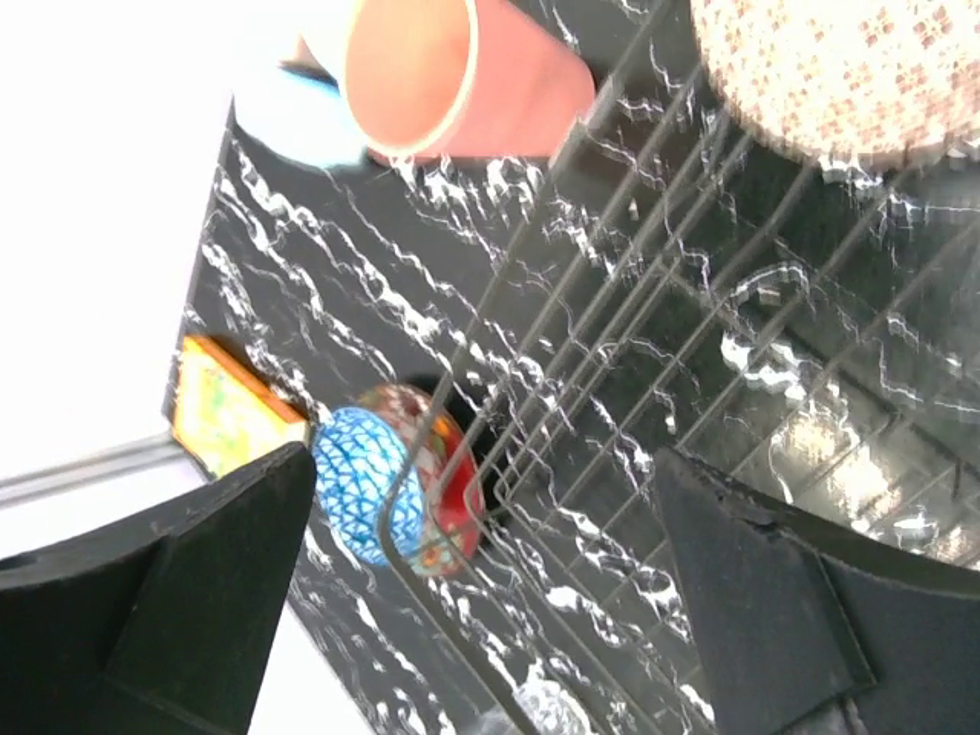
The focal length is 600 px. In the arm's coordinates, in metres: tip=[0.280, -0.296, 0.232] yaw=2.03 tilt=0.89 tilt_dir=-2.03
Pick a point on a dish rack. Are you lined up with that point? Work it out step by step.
Dish rack: at (835, 307)
Going straight down, the gripper lands at: (733, 348)
Error right in the image ≈ 0.046 m
Error up in the image ≈ 0.025 m
Image right, in the arm's axes = (cos(yaw), sin(yaw)) = (cos(2.03), sin(2.03)) = (-0.443, 0.896)
Image up, in the arm's axes = (-sin(yaw), cos(yaw)) = (-0.896, -0.443)
Move = error right * image right + error up * image up = 0.046 * (-0.443, 0.896) + 0.025 * (-0.896, -0.443) = (-0.043, 0.030) m
Goal = tip + move = (0.280, -0.296) + (-0.043, 0.030) = (0.237, -0.266) m
Distance to move = sqrt((-0.043)^2 + 0.030^2) = 0.052 m
Lined up (within 0.02 m)? 0.052 >= 0.02, so no
